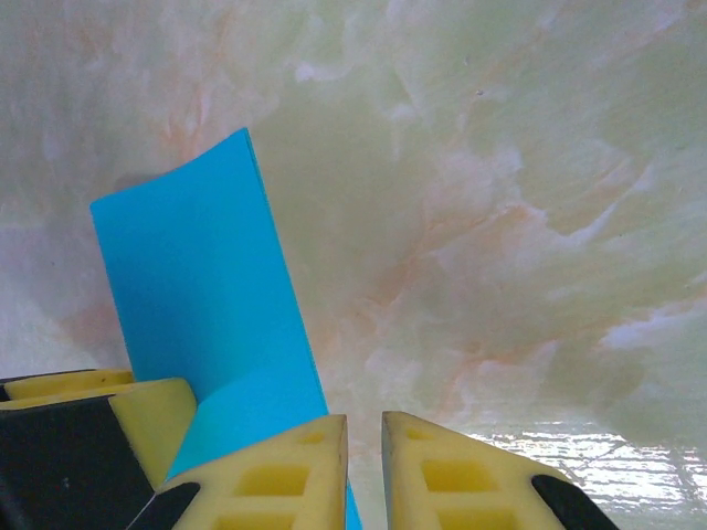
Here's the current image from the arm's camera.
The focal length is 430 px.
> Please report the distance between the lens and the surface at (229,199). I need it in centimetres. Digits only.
15.7
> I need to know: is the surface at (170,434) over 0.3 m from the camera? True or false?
false
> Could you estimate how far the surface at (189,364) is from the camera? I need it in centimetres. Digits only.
18.6
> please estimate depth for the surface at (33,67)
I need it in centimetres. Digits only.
22.6
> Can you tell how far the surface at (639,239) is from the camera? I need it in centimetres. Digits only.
8.8
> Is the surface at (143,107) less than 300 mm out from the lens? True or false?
true
